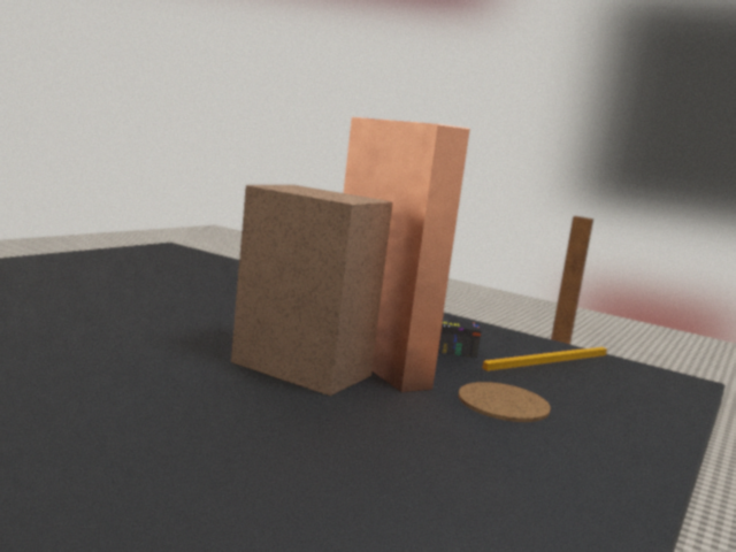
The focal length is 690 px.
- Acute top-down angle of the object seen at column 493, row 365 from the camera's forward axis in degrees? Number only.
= 55
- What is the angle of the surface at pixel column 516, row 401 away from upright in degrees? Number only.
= 90
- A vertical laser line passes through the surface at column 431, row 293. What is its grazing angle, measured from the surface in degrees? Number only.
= 0
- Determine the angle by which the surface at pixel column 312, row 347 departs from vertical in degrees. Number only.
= 0
